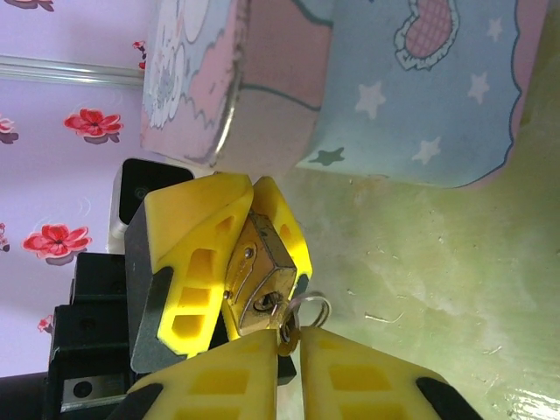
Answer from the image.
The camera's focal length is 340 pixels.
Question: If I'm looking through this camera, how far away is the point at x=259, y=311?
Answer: 10.5 centimetres

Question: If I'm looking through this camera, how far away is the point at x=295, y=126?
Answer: 6.2 centimetres

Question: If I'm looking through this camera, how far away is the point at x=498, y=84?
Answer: 8.4 centimetres

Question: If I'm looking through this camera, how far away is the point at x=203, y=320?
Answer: 11.7 centimetres

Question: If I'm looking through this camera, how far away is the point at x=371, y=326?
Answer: 16.1 centimetres

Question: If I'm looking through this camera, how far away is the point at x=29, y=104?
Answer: 73.2 centimetres

